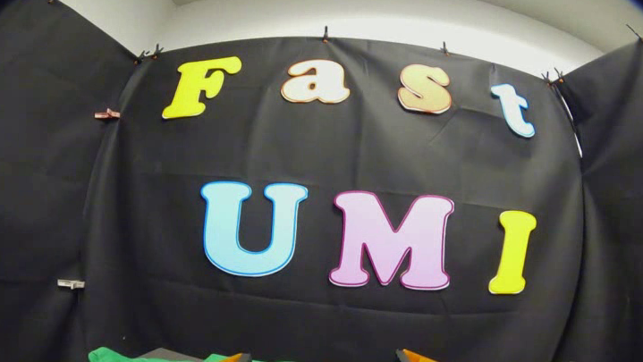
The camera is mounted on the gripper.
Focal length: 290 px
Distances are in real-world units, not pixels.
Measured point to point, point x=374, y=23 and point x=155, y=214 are 130.9 centimeters apart.
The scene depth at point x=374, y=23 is 114.2 centimeters.
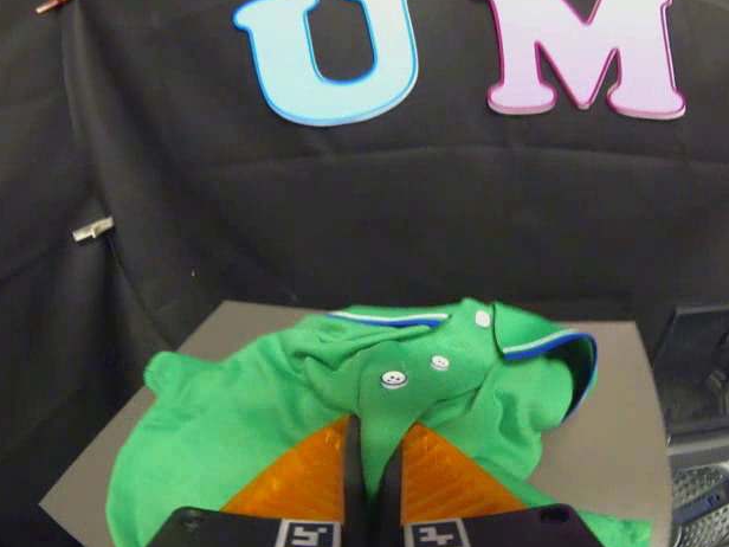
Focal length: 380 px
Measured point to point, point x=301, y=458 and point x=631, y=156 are 78.6 centimeters apart.
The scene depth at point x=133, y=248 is 92.4 centimeters.
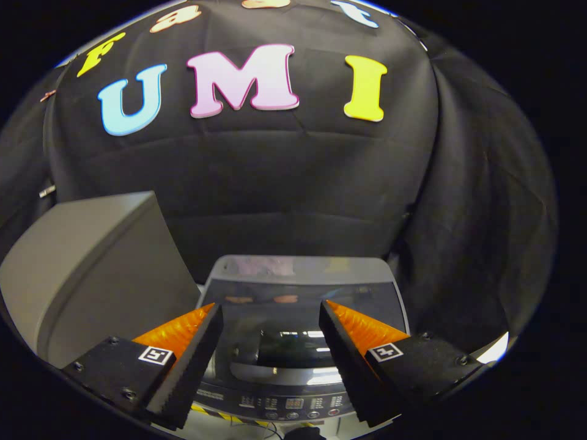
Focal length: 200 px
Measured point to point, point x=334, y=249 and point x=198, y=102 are 70.8 centimeters apart.
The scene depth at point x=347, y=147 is 51.7 centimeters.
